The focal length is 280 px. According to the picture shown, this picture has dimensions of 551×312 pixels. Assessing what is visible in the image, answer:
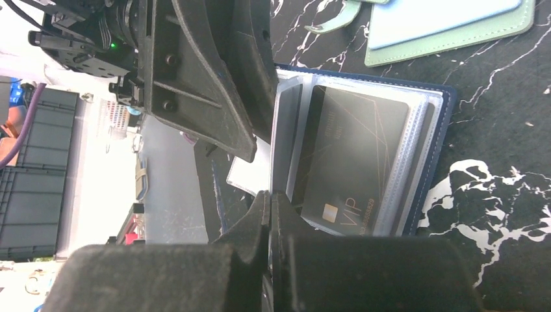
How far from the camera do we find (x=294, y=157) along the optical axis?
181 millimetres

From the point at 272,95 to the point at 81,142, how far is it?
259.9 cm

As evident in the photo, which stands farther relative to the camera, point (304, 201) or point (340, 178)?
point (304, 201)

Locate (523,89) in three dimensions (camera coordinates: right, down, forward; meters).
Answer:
(0.134, -0.038, 0.151)

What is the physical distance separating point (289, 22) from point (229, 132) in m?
0.228

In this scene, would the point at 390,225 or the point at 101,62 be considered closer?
the point at 390,225

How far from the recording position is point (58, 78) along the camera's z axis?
36.5 centimetres

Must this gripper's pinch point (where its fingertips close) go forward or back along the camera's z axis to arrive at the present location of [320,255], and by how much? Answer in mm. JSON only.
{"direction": "back", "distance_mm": 114}

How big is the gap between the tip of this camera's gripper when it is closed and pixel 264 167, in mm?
53

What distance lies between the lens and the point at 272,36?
14.16 inches

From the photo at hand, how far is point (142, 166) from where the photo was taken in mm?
820

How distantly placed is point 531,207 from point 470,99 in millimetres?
68

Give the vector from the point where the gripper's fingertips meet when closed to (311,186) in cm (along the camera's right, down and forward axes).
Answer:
(3.1, 0.0, 3.5)

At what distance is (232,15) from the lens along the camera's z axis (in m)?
0.184

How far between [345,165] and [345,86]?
0.046 m

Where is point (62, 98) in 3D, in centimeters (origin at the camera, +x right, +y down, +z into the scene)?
(-179.2, -50.7, 234.0)

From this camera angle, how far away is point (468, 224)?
0.540 ft

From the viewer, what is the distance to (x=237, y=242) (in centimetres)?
7.9

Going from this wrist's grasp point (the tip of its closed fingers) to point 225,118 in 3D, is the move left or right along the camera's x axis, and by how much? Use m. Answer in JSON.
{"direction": "left", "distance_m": 0.022}

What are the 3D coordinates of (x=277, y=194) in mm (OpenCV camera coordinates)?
(1, 17, 133)

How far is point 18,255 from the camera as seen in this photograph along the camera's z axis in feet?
5.584

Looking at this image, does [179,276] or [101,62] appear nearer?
[179,276]

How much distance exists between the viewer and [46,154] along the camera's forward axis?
205.9 cm

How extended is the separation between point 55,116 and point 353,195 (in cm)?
276.5

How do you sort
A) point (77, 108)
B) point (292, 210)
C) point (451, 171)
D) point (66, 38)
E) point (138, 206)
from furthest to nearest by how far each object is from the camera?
1. point (77, 108)
2. point (138, 206)
3. point (66, 38)
4. point (451, 171)
5. point (292, 210)

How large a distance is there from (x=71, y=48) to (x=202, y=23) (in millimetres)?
176

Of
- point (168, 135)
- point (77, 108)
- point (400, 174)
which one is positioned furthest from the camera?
point (77, 108)
